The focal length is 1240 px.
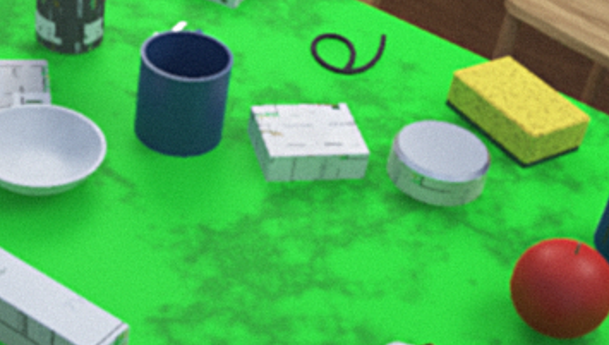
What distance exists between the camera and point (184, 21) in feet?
4.082

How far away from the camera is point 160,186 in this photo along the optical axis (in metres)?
1.030

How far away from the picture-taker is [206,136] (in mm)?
1063

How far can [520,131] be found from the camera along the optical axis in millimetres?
1122

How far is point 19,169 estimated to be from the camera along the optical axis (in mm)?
1011

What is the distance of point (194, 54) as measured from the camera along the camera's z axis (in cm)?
109.0
